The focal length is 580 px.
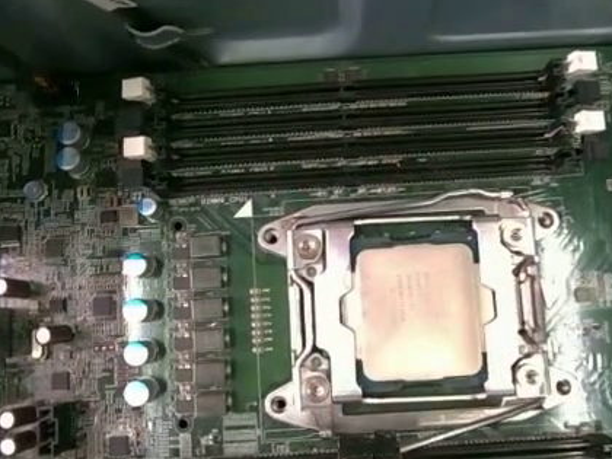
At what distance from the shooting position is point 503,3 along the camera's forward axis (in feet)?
0.587

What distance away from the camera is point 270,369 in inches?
7.56

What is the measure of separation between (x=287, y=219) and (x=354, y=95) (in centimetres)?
4.9

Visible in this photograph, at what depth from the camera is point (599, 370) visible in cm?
18.7

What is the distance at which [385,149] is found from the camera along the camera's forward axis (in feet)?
0.652

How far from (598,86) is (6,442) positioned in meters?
0.219

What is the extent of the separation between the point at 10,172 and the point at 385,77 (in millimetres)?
136

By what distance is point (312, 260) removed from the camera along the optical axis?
0.191 meters

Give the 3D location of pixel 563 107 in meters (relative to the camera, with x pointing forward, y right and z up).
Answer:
(0.190, 0.086, 0.041)

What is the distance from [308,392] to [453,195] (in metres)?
0.082

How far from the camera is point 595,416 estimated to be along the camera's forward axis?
18.4cm

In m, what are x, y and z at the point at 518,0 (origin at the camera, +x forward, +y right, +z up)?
(0.177, 0.066, 0.071)

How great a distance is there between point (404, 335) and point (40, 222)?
5.13 inches

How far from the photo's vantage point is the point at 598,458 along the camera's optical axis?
0.177 meters

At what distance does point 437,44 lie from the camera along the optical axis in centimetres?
20.1

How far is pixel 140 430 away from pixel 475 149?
147mm

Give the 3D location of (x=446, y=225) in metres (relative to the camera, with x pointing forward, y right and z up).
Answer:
(0.194, 0.048, 0.002)

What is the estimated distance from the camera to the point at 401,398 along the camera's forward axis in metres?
0.183
